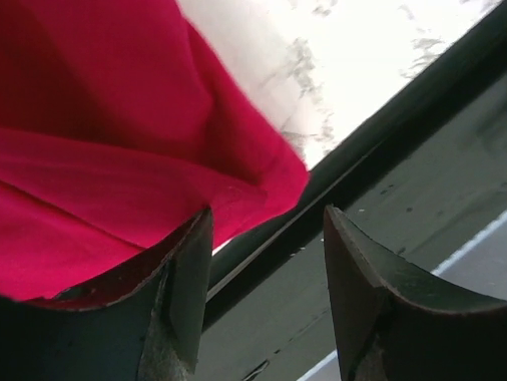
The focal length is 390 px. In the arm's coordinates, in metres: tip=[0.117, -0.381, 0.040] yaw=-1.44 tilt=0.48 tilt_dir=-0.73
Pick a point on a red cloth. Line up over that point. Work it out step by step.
Red cloth: at (97, 121)
Going straight down, the gripper lands at: (259, 203)
Offset right in the picture ≈ -0.051 m
Offset up in the picture ≈ 0.040 m
Picture right, in the arm's axes = (cos(yaw), sin(yaw)) = (cos(-1.44), sin(-1.44)) = (0.130, -0.991)
Picture up, in the arm's axes = (-sin(yaw), cos(yaw)) = (0.991, 0.130)
Move = offset right · picture right + offset up · picture up = -0.051 · (0.130, -0.991) + 0.040 · (0.991, 0.130) = (0.033, 0.056) m
Target = tip + move = (0.117, -0.381) + (0.033, 0.056) = (0.150, -0.325) m
Length of the move = √(0.033² + 0.056²) = 0.065 m
Already lined up (within 0.02 m)? 0.065 ≥ 0.02, so no
